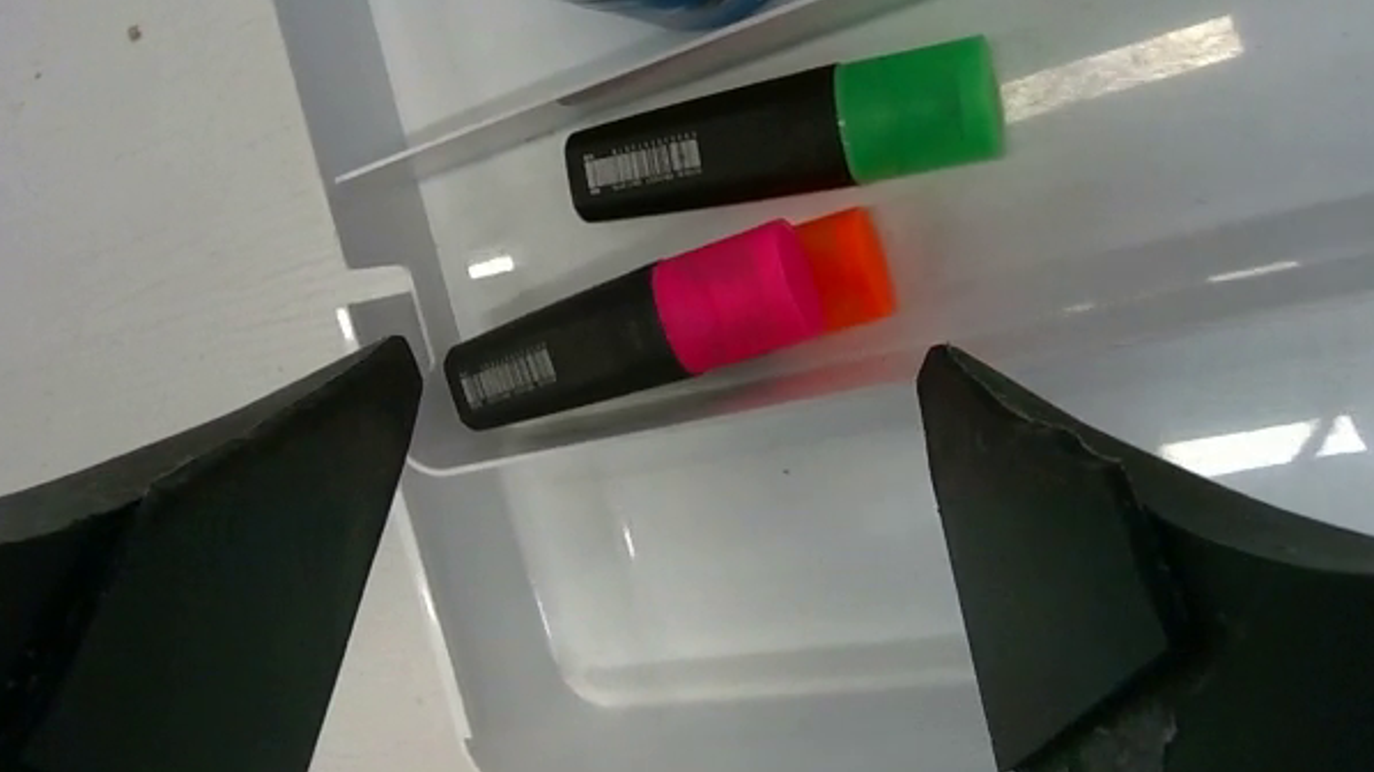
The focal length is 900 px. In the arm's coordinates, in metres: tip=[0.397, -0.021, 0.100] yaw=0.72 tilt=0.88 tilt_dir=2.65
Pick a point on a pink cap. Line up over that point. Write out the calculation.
Pink cap: at (736, 299)
Going straight down, the gripper lands at: (760, 329)
Offset right in the image ≈ -0.005 m
Offset up in the image ≈ 0.006 m
Image right, in the arm's axes = (cos(yaw), sin(yaw)) = (cos(0.72), sin(0.72)) = (0.752, 0.659)
Image up, in the arm's axes = (-sin(yaw), cos(yaw)) = (-0.659, 0.752)
Move = offset right × image right + offset up × image up = -0.005 × (0.752, 0.659) + 0.006 × (-0.659, 0.752) = (-0.008, 0.001) m
Target = tip + move = (0.397, -0.021) + (-0.008, 0.001) = (0.389, -0.020) m
Length of the move = √((-0.008)² + 0.001²) = 0.008 m
Lined up to begin with (within 0.02 m)? 0.008 < 0.02, so yes
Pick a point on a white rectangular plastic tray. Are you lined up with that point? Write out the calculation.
White rectangular plastic tray: at (690, 584)
Going straight down, the gripper lands at: (760, 329)
Offset right in the image ≈ -0.034 m
Offset up in the image ≈ -0.078 m
Image right, in the arm's axes = (cos(yaw), sin(yaw)) = (cos(0.72), sin(0.72)) = (0.752, 0.659)
Image up, in the arm's axes = (-sin(yaw), cos(yaw)) = (-0.659, 0.752)
Move = offset right × image right + offset up × image up = -0.034 × (0.752, 0.659) + (-0.078) × (-0.659, 0.752) = (0.026, -0.081) m
Target = tip + move = (0.397, -0.021) + (0.026, -0.081) = (0.423, -0.102) m
Length of the move = √(0.026² + (-0.081)²) = 0.085 m
Lined up (within 0.02 m)? 0.085 ≥ 0.02, so no
